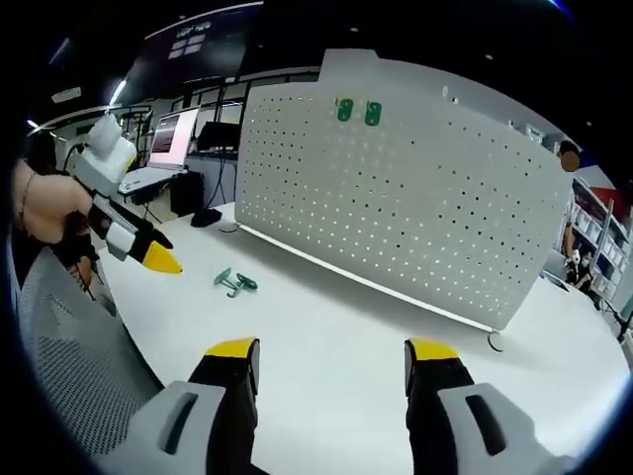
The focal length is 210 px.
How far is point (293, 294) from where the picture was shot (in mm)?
347

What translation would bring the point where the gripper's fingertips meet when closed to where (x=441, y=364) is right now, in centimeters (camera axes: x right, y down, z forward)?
(3.9, -0.1, -5.6)

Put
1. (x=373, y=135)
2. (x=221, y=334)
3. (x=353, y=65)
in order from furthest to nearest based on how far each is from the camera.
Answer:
(x=353, y=65) > (x=373, y=135) > (x=221, y=334)

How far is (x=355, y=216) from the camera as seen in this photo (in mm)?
379

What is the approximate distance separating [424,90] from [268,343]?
3085 millimetres

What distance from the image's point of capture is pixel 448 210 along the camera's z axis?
30.0 centimetres

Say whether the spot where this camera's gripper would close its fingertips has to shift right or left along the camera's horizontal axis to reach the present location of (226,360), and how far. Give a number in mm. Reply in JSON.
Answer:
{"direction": "left", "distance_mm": 57}

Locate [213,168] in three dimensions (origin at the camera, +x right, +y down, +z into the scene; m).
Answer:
(-1.376, -0.883, 2.097)

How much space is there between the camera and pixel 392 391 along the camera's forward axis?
206 mm

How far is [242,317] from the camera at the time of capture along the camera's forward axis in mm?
276

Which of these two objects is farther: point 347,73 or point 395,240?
point 347,73

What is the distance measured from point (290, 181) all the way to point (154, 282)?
339 mm

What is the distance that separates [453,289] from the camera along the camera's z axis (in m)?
0.335

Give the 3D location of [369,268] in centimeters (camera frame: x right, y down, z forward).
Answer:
(7.9, 5.0, 40.2)

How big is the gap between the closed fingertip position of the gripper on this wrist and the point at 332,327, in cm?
18.5

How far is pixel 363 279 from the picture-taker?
16.75 inches

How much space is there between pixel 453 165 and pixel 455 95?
2.806 meters

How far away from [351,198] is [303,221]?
120mm

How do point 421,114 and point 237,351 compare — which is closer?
point 237,351

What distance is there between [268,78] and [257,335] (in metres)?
4.633

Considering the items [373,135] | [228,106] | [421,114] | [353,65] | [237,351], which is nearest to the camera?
[237,351]

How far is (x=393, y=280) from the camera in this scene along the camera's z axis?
38.7 centimetres

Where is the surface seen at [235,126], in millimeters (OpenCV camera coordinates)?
(-1366, -1715, 2498)

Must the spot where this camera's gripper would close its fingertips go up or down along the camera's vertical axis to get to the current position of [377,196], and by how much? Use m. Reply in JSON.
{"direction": "up", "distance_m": 0.136}

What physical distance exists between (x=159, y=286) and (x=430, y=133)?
52.3cm

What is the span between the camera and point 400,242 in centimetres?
35.7

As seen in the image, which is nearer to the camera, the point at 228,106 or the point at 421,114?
the point at 421,114
